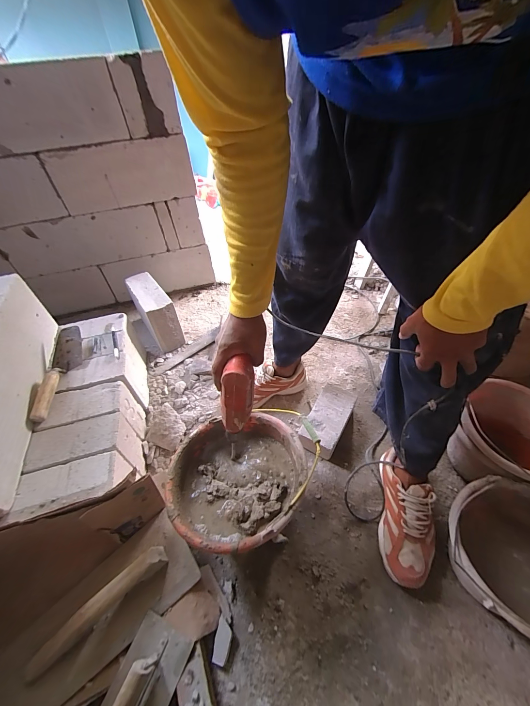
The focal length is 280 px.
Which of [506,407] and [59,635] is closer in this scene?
[59,635]

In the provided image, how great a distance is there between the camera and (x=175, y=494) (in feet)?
1.84

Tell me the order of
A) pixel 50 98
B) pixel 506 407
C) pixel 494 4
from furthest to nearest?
1. pixel 50 98
2. pixel 506 407
3. pixel 494 4

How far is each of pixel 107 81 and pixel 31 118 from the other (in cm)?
27.2

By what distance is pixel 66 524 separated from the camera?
525mm

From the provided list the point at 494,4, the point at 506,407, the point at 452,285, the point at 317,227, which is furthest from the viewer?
the point at 506,407

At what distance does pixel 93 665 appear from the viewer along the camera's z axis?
1.678 feet

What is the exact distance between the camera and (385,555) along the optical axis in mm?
589

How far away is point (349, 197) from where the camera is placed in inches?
16.56

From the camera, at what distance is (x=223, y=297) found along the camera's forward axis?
1332 mm

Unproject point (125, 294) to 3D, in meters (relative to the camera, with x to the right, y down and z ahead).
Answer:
(-0.650, -0.274, 1.293)

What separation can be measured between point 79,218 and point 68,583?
3.726 ft

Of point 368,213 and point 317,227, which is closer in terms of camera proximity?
point 368,213

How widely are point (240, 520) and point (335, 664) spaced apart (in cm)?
30.1

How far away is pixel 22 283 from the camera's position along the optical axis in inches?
30.93

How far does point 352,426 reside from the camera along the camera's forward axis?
0.83 m

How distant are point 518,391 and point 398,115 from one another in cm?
73.8

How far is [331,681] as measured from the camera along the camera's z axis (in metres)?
0.49

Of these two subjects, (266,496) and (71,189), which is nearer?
(266,496)

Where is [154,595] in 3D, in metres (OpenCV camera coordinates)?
(-0.219, 0.480, 0.551)

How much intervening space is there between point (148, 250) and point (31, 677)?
1.25m

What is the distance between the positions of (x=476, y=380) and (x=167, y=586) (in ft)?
2.36

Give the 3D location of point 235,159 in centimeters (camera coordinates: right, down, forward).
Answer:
(-3.6, -23.6, 33.9)
